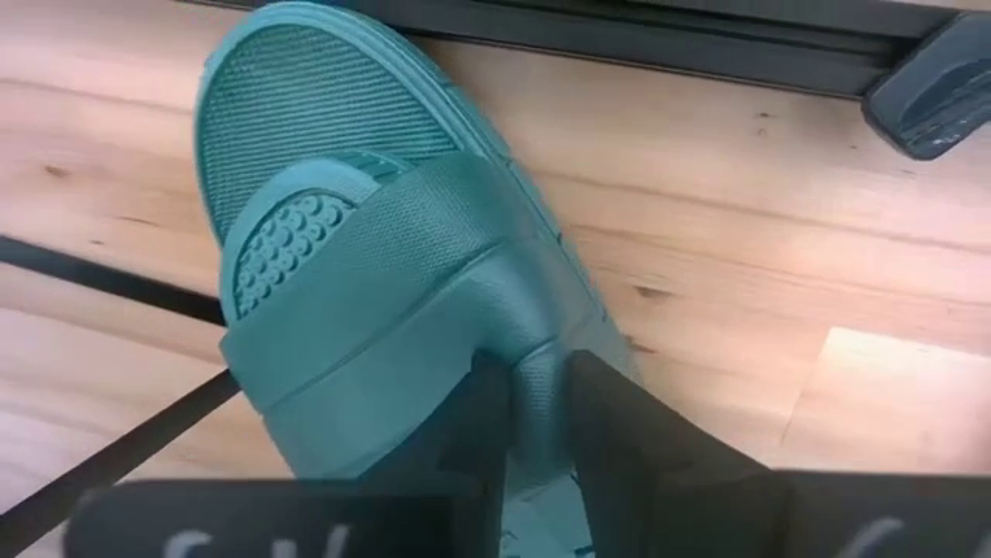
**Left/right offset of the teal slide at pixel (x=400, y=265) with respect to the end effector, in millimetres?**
left 31 millimetres

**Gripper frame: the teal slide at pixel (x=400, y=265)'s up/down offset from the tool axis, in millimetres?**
up 20 millimetres

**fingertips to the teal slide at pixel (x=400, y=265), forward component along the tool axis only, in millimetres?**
about 9 millimetres

